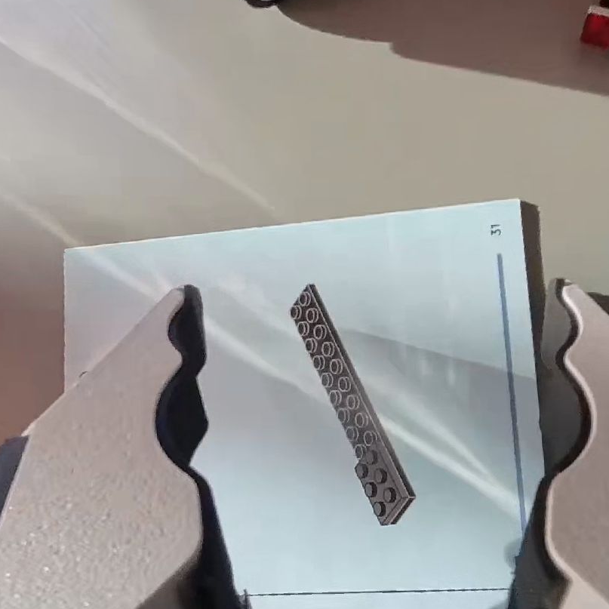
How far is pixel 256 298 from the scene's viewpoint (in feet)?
0.546

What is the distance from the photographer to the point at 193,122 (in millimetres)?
181

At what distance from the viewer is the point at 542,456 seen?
14.0 cm

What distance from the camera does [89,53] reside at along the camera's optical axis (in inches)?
7.61

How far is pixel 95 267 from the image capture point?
0.180 meters

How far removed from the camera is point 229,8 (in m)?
0.184

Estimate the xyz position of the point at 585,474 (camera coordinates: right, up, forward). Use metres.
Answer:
(0.038, -0.023, 0.077)

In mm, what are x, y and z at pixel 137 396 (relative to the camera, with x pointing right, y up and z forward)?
(-26, -15, 99)

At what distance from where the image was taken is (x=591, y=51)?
6.12 inches

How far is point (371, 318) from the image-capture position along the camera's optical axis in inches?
6.18

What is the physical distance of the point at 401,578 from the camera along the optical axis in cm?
14.3
